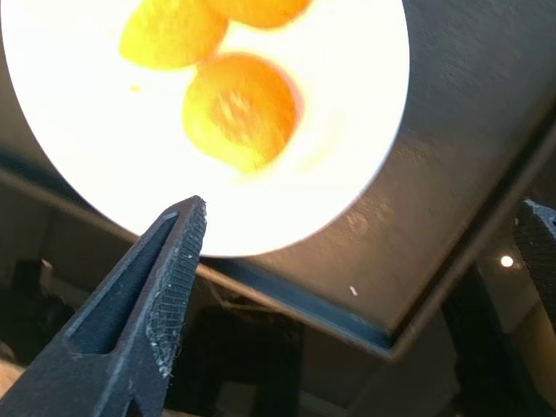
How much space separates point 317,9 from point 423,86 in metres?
0.048

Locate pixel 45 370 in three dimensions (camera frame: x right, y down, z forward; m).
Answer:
(-0.035, 0.025, 0.074)

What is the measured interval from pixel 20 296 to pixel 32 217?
48 millimetres

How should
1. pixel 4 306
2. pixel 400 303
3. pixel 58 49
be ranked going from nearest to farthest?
pixel 58 49 < pixel 400 303 < pixel 4 306

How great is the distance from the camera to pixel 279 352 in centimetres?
23.7

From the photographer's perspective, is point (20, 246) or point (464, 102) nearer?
point (464, 102)

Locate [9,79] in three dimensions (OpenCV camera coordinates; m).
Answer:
(-0.110, -0.053, 0.206)

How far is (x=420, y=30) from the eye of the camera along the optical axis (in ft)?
0.553

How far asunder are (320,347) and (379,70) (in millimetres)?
143

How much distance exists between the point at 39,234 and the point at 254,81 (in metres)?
0.135

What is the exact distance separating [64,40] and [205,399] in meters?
0.188

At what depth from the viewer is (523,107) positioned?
171 millimetres

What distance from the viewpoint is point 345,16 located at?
160mm

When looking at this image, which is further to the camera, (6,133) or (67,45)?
(6,133)

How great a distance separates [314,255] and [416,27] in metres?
0.103

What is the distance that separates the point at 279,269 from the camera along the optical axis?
0.217 meters

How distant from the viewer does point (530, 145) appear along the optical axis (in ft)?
0.575

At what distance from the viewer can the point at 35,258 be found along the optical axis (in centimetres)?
24.2

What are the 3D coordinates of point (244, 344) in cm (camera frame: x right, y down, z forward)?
(-1.7, 7.0, 23.8)

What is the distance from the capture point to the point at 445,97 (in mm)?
175

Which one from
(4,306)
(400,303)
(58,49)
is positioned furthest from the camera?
(4,306)

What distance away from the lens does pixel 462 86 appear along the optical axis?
0.564 ft

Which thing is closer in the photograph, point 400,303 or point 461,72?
point 461,72
